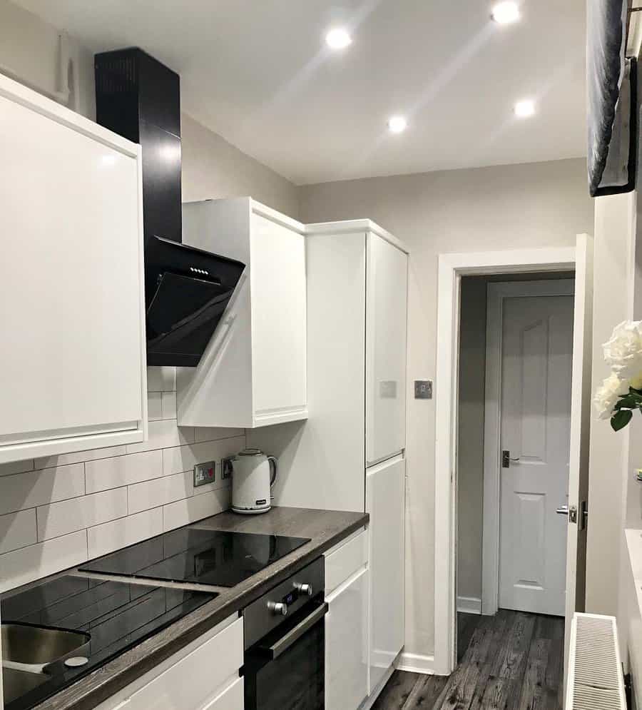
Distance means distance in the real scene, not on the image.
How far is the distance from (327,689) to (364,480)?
83 centimetres

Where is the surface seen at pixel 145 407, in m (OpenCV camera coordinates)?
(-0.50, 0.15, 1.91)

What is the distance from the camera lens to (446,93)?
239 centimetres

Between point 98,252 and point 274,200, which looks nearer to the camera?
point 98,252

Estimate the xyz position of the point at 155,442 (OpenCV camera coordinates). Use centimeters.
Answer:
(-61, 32, 246)

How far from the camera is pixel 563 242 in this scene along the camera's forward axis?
10.5ft

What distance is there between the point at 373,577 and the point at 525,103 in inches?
81.0

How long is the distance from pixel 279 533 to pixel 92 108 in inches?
63.9

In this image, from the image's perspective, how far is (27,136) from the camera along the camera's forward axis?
1.50 m

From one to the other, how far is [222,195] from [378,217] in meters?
0.98

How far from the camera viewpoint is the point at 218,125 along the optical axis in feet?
9.01

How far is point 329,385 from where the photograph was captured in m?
2.96

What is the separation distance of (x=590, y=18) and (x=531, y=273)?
3584 millimetres

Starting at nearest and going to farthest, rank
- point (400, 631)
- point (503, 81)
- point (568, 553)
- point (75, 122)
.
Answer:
1. point (75, 122)
2. point (503, 81)
3. point (568, 553)
4. point (400, 631)

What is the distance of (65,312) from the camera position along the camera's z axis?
1.61m

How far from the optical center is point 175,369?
8.40ft

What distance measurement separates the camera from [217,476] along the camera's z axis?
2863 mm

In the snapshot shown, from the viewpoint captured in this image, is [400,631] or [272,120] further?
[400,631]

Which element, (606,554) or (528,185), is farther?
(528,185)

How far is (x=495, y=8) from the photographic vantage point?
1798 millimetres

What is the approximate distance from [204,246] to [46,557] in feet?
3.95

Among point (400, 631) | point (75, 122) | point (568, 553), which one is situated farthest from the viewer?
point (400, 631)

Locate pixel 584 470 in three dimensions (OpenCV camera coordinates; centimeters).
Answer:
(110, 48, 280)
